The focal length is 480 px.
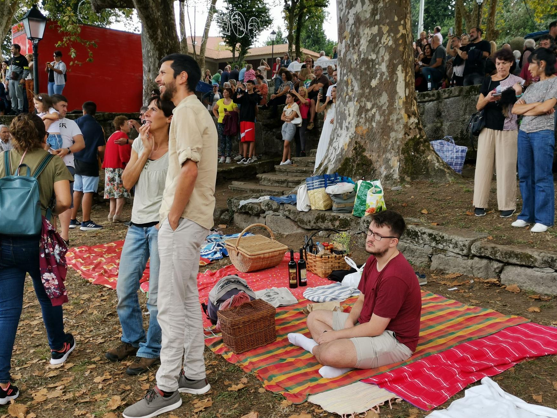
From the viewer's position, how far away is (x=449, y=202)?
6871 millimetres

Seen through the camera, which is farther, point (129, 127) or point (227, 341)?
point (129, 127)

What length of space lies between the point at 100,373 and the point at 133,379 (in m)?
0.33

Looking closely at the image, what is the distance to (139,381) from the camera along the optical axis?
3540mm

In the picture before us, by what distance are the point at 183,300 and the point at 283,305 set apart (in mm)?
2092

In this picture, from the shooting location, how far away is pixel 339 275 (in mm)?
5760

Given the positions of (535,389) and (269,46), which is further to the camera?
(269,46)

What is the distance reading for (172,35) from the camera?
1281 cm

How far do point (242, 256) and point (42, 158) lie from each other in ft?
10.2

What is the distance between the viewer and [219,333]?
4.33 m

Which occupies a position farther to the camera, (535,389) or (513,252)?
(513,252)

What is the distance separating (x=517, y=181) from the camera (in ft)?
26.1

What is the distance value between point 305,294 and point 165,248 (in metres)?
2.53

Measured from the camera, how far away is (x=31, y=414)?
319cm

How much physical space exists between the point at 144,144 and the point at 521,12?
41151 millimetres

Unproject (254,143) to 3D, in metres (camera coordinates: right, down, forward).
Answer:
(-0.65, -1.80, 13.17)

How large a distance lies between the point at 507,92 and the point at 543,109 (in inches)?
22.7

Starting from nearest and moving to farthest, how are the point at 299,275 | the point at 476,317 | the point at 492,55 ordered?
the point at 476,317 → the point at 299,275 → the point at 492,55

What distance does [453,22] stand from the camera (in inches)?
1558

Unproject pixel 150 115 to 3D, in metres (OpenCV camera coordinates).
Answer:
(-0.90, -0.66, 3.41)

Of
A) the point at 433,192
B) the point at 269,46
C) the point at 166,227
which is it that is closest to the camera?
the point at 166,227

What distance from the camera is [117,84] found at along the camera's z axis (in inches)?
669

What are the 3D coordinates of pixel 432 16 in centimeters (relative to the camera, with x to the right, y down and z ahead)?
(1305, -1627, 4061)
